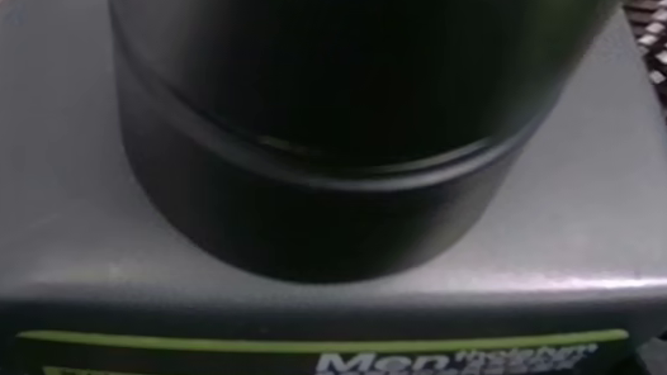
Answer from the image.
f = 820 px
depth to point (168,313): 7.0cm
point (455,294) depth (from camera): 7.2cm
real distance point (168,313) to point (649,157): 4.6cm
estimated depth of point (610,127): 8.2cm
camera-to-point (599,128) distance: 8.1cm
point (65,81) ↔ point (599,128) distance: 5.1cm
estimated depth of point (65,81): 7.6cm
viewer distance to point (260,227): 6.3cm
